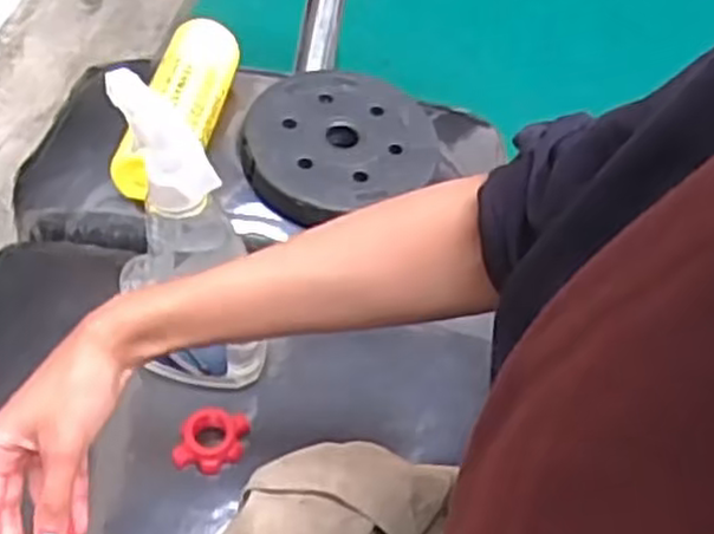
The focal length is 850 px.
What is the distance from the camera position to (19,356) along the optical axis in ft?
2.113

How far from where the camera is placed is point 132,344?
0.436 m

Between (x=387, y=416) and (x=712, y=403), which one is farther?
(x=387, y=416)

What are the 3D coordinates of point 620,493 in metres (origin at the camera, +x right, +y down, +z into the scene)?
(0.064, 0.055, 0.212)

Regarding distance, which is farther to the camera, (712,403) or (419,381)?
(419,381)

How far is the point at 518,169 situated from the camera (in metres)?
0.373

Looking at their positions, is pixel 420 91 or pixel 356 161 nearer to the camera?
pixel 356 161

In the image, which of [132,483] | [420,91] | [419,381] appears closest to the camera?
[132,483]

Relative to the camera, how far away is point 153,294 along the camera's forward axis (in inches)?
17.09

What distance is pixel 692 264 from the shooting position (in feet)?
0.643

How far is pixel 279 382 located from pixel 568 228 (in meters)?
0.321

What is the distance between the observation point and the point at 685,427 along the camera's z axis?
193 mm

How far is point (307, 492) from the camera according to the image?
514mm

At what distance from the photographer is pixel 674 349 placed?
19.7cm

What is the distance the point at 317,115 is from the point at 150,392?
0.319 m

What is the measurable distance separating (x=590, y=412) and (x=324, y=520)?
1.046 ft

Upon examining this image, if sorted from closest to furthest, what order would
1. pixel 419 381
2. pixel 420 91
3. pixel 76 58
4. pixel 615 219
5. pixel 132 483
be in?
pixel 615 219, pixel 132 483, pixel 419 381, pixel 76 58, pixel 420 91

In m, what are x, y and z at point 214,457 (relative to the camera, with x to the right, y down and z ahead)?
(-0.095, 0.127, 0.563)

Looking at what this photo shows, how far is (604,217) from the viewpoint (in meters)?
0.309

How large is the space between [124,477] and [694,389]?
451 millimetres

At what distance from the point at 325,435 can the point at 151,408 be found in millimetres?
122

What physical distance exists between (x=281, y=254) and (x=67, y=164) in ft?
1.409

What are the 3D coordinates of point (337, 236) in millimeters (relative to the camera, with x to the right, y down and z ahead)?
(-10, -15, 419)
